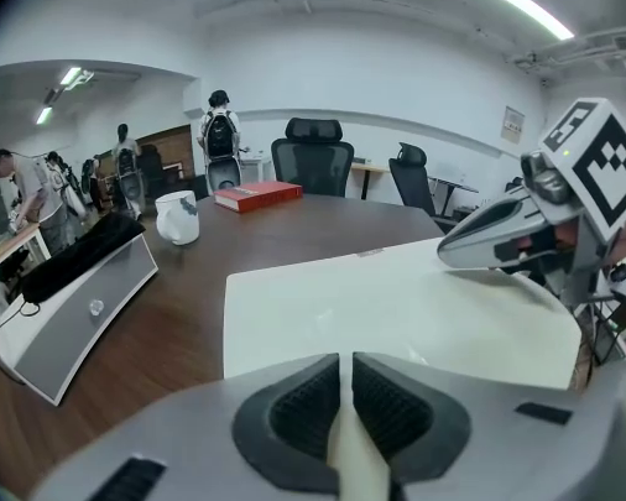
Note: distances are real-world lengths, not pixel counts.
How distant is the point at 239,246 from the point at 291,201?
315 millimetres

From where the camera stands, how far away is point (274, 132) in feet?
9.141

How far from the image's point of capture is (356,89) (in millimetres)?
2157

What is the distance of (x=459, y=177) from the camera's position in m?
1.954

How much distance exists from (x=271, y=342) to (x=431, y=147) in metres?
3.297

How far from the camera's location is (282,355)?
11.9 centimetres

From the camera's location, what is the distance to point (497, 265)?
0.111 meters

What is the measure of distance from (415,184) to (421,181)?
12.6 cm

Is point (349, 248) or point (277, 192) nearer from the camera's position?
point (349, 248)

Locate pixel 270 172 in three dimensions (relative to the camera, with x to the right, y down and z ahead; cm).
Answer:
(-73.9, -131.2, 305.4)

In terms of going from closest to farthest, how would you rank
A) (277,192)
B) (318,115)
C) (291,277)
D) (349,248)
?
(291,277) < (349,248) < (277,192) < (318,115)

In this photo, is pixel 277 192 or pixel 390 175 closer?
pixel 277 192

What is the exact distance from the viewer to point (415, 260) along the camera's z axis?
0.187 meters

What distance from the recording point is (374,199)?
2847mm

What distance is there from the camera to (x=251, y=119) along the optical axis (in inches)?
107.62

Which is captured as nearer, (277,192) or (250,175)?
(277,192)

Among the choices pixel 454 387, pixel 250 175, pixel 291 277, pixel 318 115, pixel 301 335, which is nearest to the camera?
pixel 454 387

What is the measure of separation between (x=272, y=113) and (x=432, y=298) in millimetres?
3433

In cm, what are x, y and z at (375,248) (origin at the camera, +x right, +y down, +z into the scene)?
(12.2, -0.5, 35.2)

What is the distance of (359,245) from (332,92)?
2.969 metres

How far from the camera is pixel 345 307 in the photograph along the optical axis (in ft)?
0.466

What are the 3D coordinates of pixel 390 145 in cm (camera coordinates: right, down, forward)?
(112.8, -163.1, 248.4)

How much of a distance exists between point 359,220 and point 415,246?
0.272 metres
